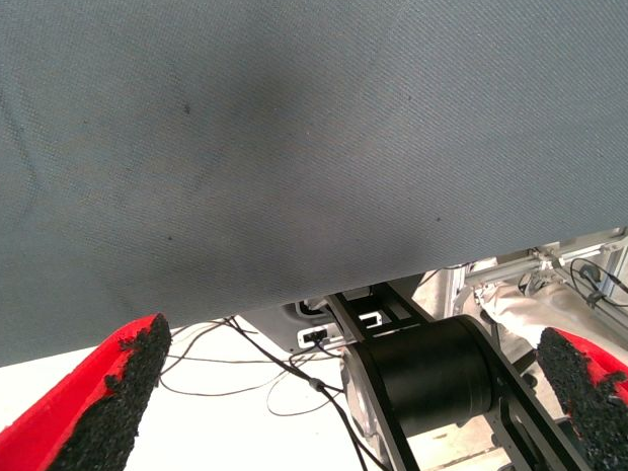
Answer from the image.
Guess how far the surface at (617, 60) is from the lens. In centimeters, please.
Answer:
About 14.9 cm
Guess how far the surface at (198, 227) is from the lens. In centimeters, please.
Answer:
About 14.0 cm
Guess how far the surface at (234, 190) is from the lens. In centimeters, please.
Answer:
About 13.7 cm
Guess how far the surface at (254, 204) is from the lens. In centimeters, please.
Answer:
About 14.2 cm
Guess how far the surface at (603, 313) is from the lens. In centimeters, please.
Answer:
About 121.0 cm
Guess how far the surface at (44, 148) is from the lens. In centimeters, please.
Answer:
About 11.7 cm
